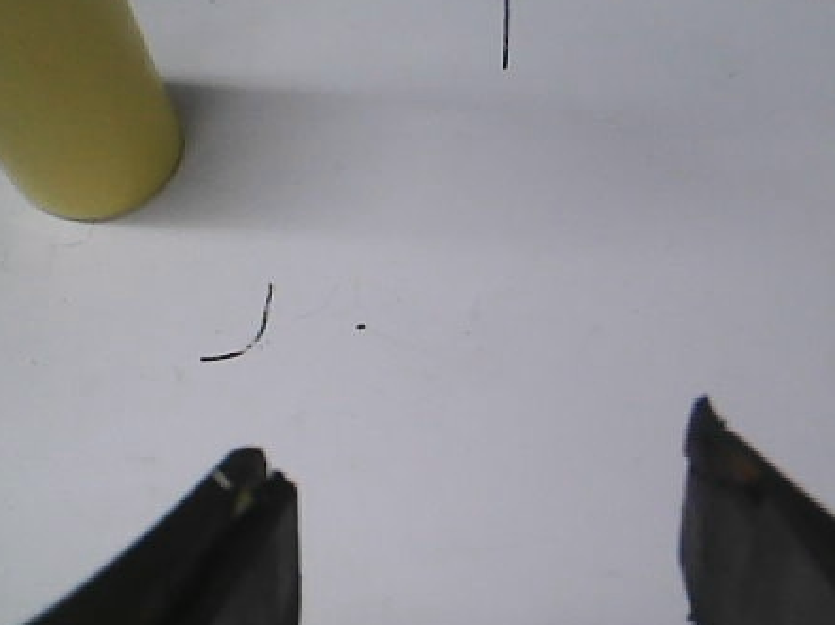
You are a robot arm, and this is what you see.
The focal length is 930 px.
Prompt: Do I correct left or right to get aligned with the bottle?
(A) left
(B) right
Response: (A) left

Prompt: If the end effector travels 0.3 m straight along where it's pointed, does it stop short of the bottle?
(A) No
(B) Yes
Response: (A) No

